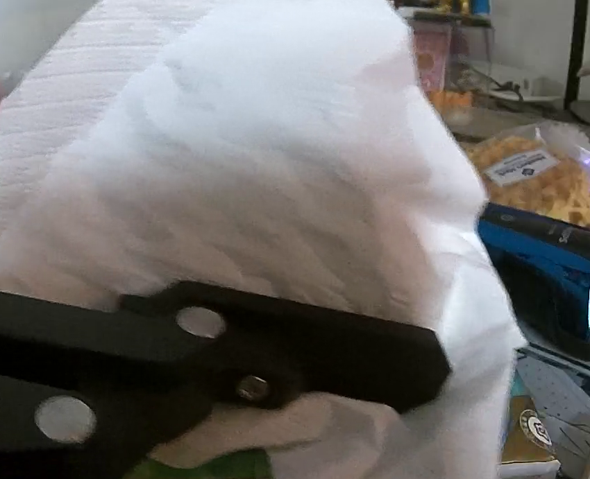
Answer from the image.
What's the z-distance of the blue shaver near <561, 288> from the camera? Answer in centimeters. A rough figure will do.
About 18 centimeters
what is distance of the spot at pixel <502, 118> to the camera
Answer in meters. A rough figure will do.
About 0.51 meters
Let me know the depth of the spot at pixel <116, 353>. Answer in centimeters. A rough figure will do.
About 6 centimeters
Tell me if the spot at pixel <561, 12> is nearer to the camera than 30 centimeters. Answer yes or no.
No
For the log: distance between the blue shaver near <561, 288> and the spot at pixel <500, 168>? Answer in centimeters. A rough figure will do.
About 11 centimeters
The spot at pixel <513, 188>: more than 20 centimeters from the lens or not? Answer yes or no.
Yes
